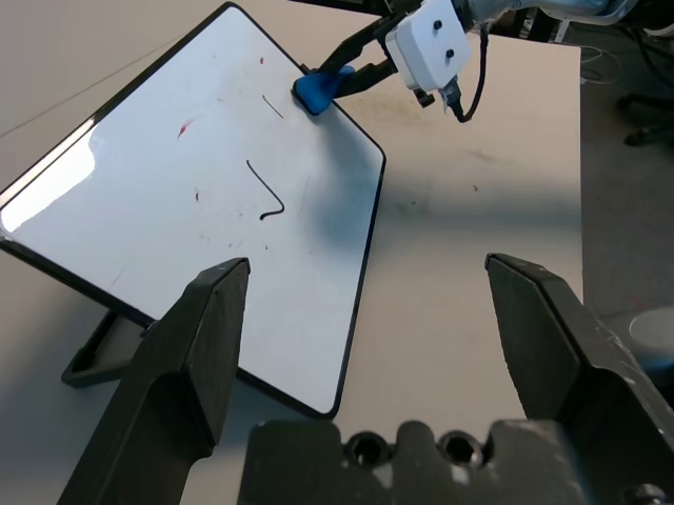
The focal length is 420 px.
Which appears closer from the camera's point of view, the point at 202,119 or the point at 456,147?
the point at 202,119

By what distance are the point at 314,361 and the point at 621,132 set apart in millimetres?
2070

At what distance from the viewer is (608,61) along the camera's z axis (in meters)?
2.161

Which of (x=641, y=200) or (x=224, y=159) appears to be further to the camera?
(x=641, y=200)

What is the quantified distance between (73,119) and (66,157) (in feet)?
1.009

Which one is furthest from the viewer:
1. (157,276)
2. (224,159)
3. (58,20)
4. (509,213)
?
(58,20)

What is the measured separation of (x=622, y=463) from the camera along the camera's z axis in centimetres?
6.9

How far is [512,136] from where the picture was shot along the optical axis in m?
0.499

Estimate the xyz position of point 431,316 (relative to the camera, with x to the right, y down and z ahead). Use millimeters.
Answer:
(69, 46, 313)

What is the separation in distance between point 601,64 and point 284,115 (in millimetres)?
2452

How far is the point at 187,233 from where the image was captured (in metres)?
0.241

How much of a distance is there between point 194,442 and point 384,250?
11.14 inches

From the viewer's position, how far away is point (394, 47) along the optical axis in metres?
0.296

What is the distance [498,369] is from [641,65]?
8.402 ft

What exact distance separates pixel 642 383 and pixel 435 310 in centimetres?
24.9

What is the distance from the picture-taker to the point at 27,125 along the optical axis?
436 millimetres

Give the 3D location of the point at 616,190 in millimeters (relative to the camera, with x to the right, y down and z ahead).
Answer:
(1036, -243, 1551)

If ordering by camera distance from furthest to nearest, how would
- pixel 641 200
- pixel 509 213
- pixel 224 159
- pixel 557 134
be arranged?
pixel 641 200, pixel 557 134, pixel 509 213, pixel 224 159

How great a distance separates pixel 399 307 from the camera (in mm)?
317

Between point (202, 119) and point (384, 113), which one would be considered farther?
point (384, 113)

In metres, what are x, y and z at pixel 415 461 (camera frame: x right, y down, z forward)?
(0.010, 0.028, 0.057)

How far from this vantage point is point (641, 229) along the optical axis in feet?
4.676

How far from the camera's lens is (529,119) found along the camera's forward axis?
1.726 ft
